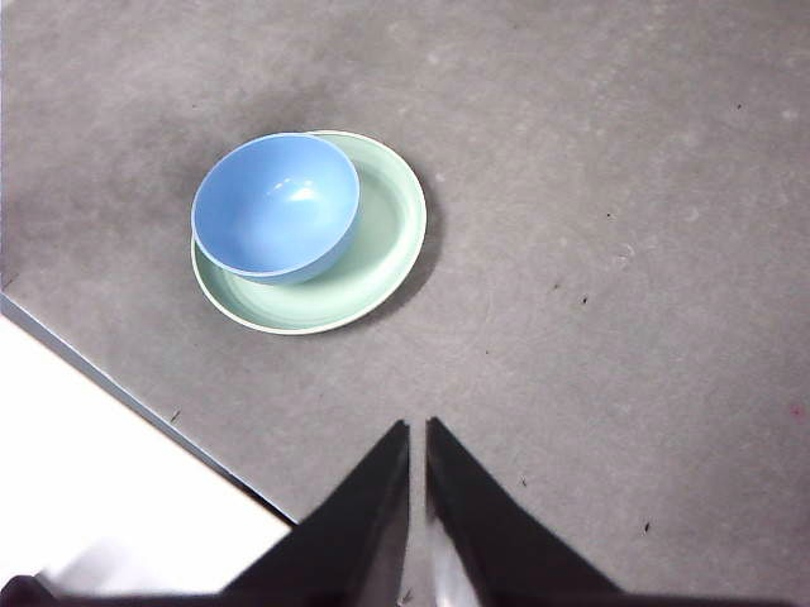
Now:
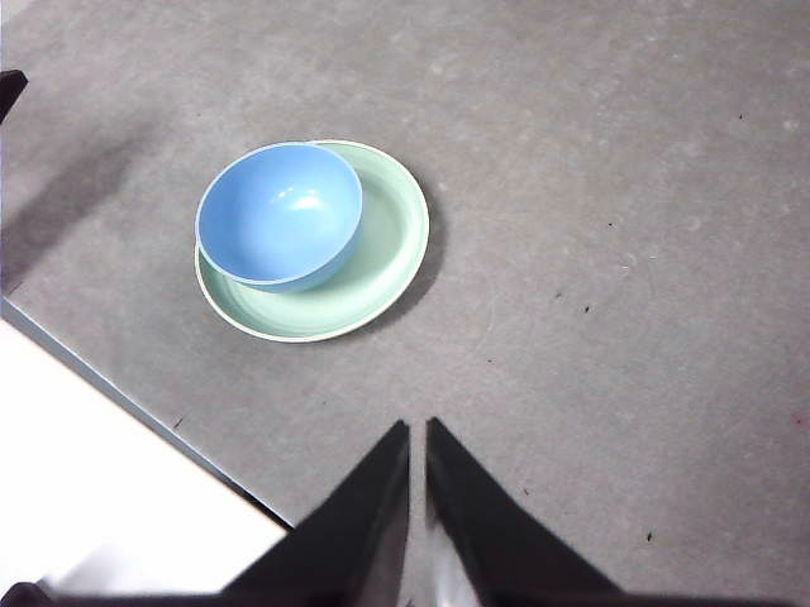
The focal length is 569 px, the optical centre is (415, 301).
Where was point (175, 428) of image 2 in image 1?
[172, 420]
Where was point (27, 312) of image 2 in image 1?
[22, 305]
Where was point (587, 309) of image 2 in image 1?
[585, 300]
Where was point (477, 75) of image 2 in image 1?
[475, 65]
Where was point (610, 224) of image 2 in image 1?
[608, 215]
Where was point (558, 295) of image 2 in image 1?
[556, 286]
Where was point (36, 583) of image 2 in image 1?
[34, 576]
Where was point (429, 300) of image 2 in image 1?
[427, 291]
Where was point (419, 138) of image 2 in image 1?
[416, 129]
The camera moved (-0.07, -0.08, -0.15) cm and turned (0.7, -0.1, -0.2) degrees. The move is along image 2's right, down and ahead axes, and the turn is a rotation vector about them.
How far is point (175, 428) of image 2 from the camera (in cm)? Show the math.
In image 1: (172, 420)
Lens distortion: small
Corrected for the turn = (172, 420) rotated by (-0.7, 0.1, 0.2) degrees = (172, 426)
Shift in x = 172 − 175 = -3 px, too small to triangulate
Depth by eye ≈ 44.2 cm
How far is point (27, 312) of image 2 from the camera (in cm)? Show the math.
In image 1: (22, 305)
Lens distortion: small
Corrected for the turn = (22, 305) rotated by (-0.7, 0.1, 0.2) degrees = (23, 311)
Shift in x = 23 − 27 = -4 px, too small to triangulate
Depth by eye ≈ 50.4 cm
